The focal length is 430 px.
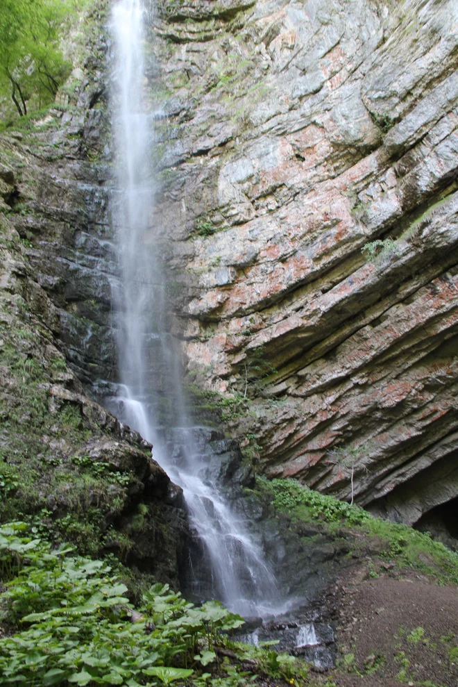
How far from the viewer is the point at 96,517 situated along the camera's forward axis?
528 centimetres

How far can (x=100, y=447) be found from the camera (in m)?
6.07

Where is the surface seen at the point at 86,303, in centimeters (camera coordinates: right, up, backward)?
(-383, 106, -1164)

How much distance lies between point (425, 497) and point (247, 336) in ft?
21.9

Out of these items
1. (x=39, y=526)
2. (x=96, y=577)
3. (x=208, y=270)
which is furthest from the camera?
(x=208, y=270)

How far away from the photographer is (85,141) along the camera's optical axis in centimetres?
1633

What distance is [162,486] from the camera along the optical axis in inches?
281

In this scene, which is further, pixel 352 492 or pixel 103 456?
pixel 352 492

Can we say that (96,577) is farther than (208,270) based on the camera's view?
No

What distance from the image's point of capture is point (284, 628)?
6012 mm

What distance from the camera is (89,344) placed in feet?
35.7

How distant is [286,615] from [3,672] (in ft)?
18.0

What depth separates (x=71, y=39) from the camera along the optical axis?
1917cm

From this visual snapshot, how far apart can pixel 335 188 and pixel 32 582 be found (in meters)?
11.1

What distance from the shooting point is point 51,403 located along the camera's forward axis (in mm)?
6352

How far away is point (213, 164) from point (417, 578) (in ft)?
41.0

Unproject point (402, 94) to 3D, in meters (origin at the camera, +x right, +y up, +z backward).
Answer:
(4.24, 6.10, -10.61)

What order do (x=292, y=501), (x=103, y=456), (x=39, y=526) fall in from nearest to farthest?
(x=39, y=526) → (x=103, y=456) → (x=292, y=501)

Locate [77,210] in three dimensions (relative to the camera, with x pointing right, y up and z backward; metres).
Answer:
(-4.76, 4.16, -13.62)

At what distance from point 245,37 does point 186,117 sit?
11.7 feet

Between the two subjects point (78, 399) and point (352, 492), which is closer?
point (78, 399)

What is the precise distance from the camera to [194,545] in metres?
7.16

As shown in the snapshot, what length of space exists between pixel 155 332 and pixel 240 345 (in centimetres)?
259
